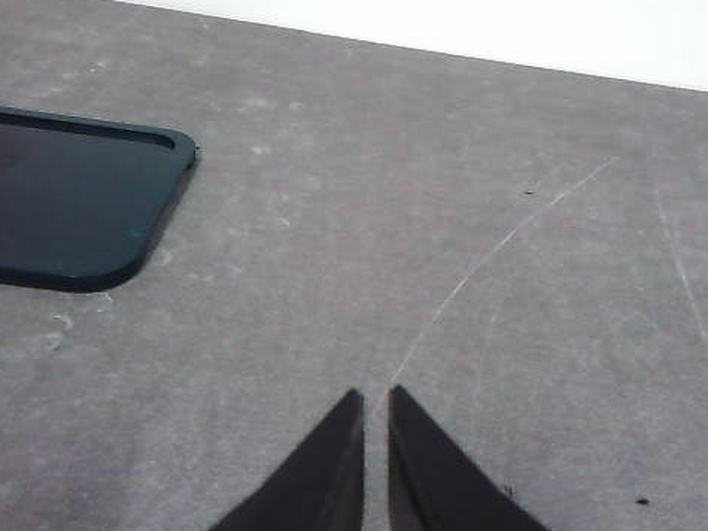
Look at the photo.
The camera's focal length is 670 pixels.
Prompt: Is the separation between pixel column 634, row 279 and the camera under 80 centimetres? (yes/no)
Response: Yes.

Prompt: How far into the scene is pixel column 707, row 3, counting from the camera in centimeters? Leave out the unit.
Response: 66.8

Prompt: Could you estimate how much farther pixel column 590, row 117 is from the camera than pixel column 17, row 185 in centimeters? Leave out the unit.
Response: 24.0

Prompt: Work out how far pixel column 39, row 214 is from the camera's viewpoint. In centimeters, please. Leave out the unit.
Response: 34.9

Prompt: Pixel column 610, row 296 further away than pixel column 78, row 491? (yes/no)
Response: Yes.

Prompt: How far does pixel column 590, row 117 sit from pixel column 17, row 185 in centimeters? Leave out the unit.
Response: 47.4

Prompt: So how far is pixel column 610, row 296 from pixel column 78, row 491 in centimeters? Leave out the unit.
Response: 28.1

Prompt: What is the direct line distance between pixel column 39, row 214 and pixel column 634, row 279 in centimeters? Leave out the unit.
Response: 33.0

